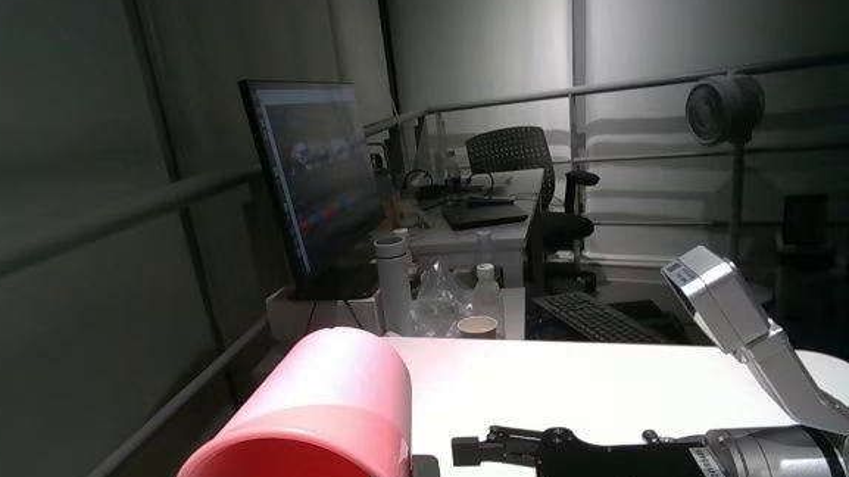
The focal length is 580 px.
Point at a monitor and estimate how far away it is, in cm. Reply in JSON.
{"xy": [308, 130], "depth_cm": 120.2}
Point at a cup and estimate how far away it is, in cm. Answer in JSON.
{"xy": [321, 435], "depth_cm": 14.2}
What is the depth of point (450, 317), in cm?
117.6
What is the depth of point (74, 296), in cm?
105.3
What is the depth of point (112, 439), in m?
1.137
